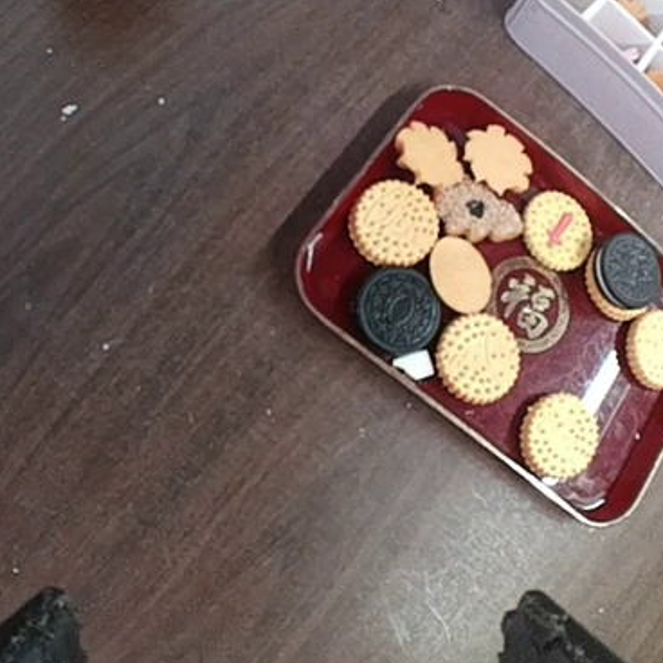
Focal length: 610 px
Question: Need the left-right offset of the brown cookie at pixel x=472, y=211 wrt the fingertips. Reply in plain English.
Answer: 4.0 in right to line up with the brown cookie at pixel x=472, y=211.

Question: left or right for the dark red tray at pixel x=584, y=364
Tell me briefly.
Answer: Right, that's it.

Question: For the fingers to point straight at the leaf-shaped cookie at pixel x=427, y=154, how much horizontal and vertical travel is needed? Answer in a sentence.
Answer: It needs 3.0 in right and 1.4 in up.

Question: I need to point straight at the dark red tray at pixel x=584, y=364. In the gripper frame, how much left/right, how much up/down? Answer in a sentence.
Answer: To line the gripper up with the dark red tray at pixel x=584, y=364 in its own frame, it should move 6.8 in right and 2.9 in down.

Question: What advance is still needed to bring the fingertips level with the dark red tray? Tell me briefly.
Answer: The dark red tray: 8.8 in.

